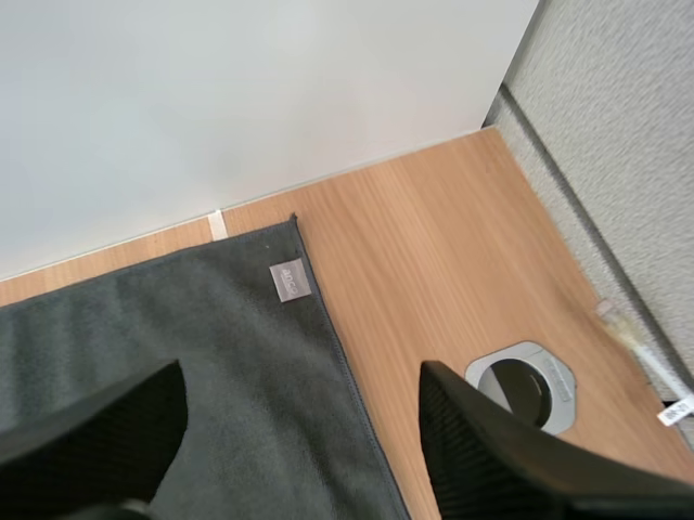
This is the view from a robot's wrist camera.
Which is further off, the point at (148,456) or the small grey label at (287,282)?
the small grey label at (287,282)
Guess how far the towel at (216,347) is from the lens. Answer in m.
0.315 m
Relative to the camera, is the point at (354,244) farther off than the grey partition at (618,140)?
yes
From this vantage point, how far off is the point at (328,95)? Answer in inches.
10.9 in
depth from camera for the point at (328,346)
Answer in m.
0.316 m
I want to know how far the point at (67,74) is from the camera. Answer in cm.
19.5 cm
